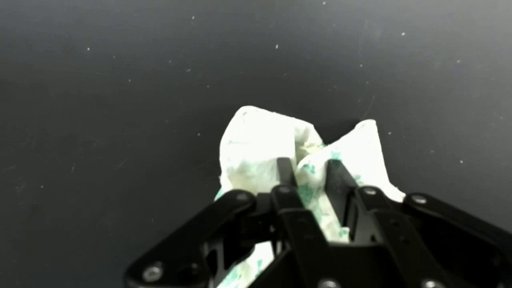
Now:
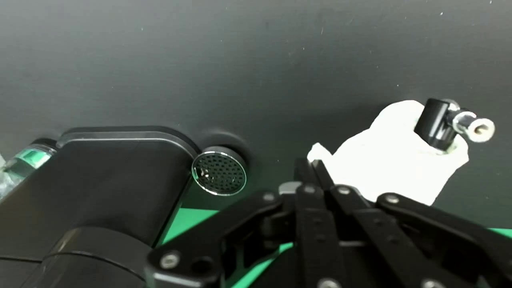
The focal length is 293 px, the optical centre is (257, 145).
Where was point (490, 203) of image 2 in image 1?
out of view
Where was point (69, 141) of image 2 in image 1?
out of view
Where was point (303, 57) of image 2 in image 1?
[42, 198]
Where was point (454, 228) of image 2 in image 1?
on the gripper
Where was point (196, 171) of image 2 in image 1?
out of view
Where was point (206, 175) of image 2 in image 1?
out of view
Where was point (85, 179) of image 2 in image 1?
out of view
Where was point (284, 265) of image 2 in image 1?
on the gripper
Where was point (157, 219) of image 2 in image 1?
out of view
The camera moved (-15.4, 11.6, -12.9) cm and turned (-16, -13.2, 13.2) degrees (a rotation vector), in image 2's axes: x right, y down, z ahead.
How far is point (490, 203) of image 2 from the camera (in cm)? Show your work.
Same point in image 1: out of view, so can't triangulate
Depth ~ 46.3 cm
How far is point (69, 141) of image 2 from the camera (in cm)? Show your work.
Same point in image 1: out of view, so can't triangulate
Depth ~ 50.9 cm
